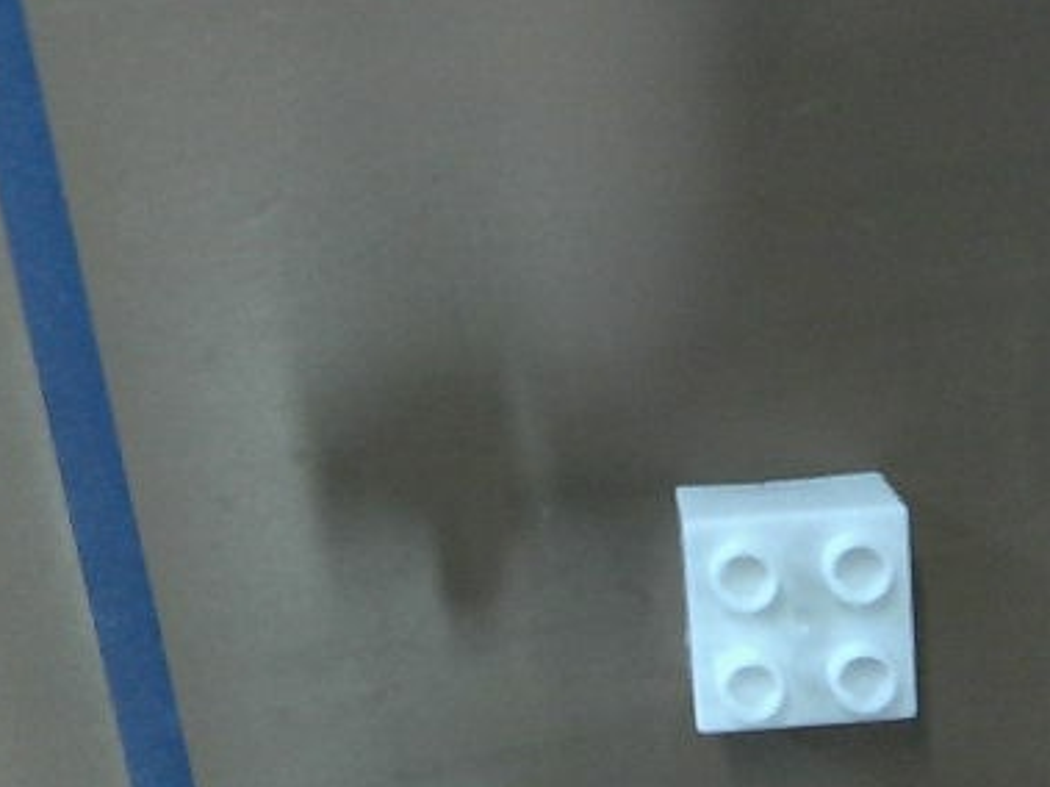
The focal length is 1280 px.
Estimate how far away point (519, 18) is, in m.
0.17
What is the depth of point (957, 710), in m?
0.19
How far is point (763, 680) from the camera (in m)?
0.17
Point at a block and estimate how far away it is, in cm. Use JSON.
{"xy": [802, 602], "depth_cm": 17.4}
